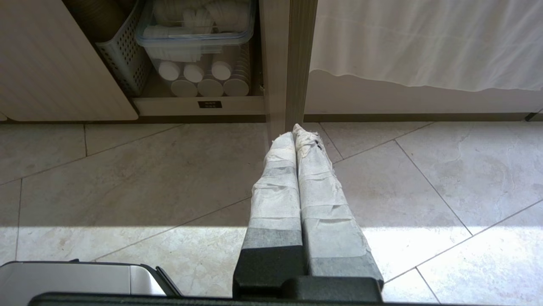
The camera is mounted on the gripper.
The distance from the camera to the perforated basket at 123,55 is 768 millimetres.
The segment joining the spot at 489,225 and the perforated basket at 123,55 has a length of 1107 millimetres.
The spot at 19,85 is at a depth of 729 millimetres.
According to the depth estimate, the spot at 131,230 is 729 millimetres from the camera.
